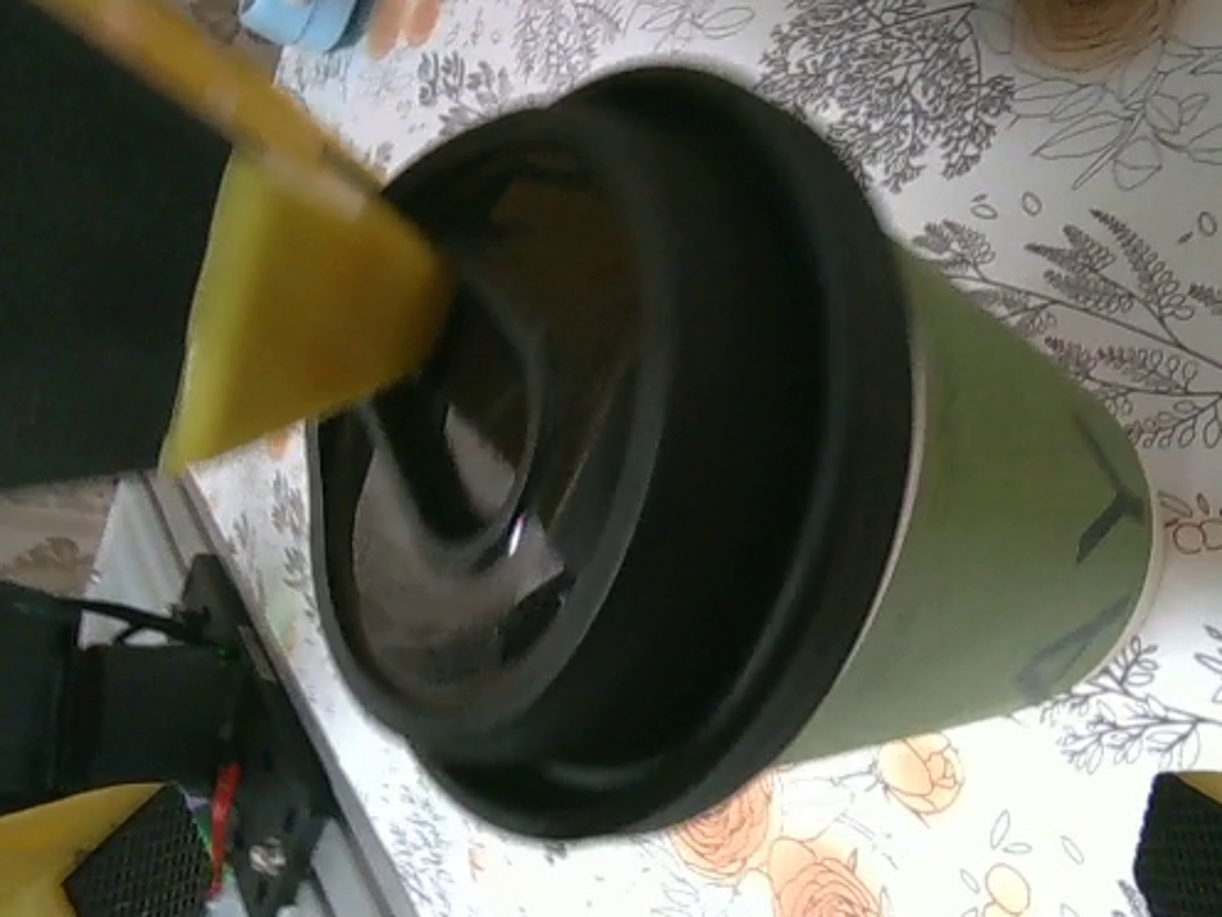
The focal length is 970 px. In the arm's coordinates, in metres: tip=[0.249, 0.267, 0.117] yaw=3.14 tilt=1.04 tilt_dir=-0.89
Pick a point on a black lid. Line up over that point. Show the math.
Black lid: at (636, 481)
Where the gripper would land: (674, 824)
Gap right in the image: about 0.017 m, after correcting for the viewing angle (in raw pixels, the point is left of the landing spot)
Gap up in the image: about 0.028 m
Image right, in the arm's axes = (cos(yaw), sin(yaw)) = (cos(3.14), sin(3.14)) = (-1.000, 0.002)
Image up, in the arm's axes = (-sin(yaw), cos(yaw)) = (-0.002, -1.000)
Move = gap right * image right + gap up * image up = 0.017 * (-1.000, 0.002) + 0.028 * (-0.002, -1.000) = (-0.017, -0.028) m
New position = tip + move = (0.249, 0.267) + (-0.017, -0.028) = (0.232, 0.239) m
Distance to move = sqrt((-0.017)^2 + (-0.028)^2) = 0.033 m
Lined up to begin with (within 0.02 m)? 0.033 >= 0.02, so no
